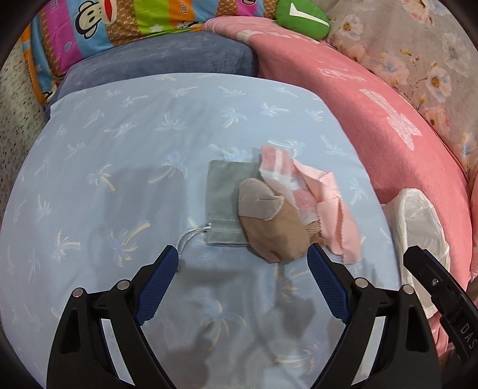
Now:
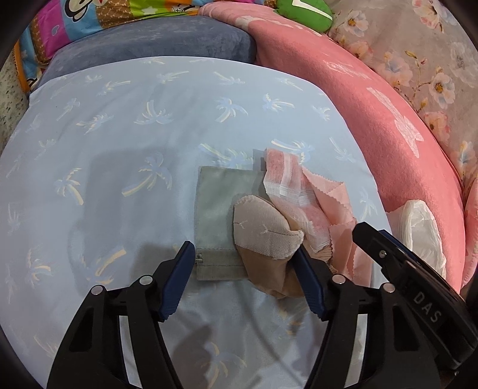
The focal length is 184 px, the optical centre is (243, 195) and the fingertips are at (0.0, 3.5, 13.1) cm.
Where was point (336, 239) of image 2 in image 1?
[323, 215]
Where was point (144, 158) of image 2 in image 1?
[165, 156]
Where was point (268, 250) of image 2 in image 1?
[260, 214]
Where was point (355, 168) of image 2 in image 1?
[346, 161]
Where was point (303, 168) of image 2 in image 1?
[294, 161]
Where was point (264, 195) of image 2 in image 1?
[259, 178]
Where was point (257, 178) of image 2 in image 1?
[254, 167]
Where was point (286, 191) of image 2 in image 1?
[279, 177]
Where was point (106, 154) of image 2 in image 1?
[133, 154]
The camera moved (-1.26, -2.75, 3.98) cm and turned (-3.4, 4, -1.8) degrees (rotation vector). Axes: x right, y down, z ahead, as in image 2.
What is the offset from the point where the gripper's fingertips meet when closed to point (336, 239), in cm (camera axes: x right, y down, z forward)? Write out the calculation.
In image 1: (323, 215)
Lens distortion: too large to triangulate
Depth ≈ 14.6 cm
Right of the camera ≈ 8.4 cm
Down from the camera ≈ 3.9 cm
From the fingertips = (right, down, depth) - fingertips = (8.4, 3.9, 14.6) - (0.0, 3.5, 13.1) = (8.4, 0.4, 1.5) cm
Is that point where the fingertips would close? no
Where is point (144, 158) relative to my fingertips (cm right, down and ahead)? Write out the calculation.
In image 1: (165, 156)
Lens distortion: large, but it mostly cancels out here
Without the rotation = (165, 156) rotated by (3.4, -4, 1.8) degrees = (150, 140)
Shift in y = 140 - 158 = -18 px
Pixels from centre = 140 - 195 = -55 px
Depth = (focal length · move down - pixels from centre · move ahead) / shift = (184 · (-2.75) - (-55) · 3.98) / (-18) = (-506 - (-218.9)) / (-18) = -287.1 / (-18) = 16.0 cm
Right of the camera ≈ -9.7 cm
Down from the camera ≈ -3.6 cm
From the fingertips = (right, down, depth) - fingertips = (-9.7, -3.6, 16.0) - (0.0, 3.5, 13.1) = (-9.7, -7.1, 2.9) cm
Is that point where the fingertips would close? no
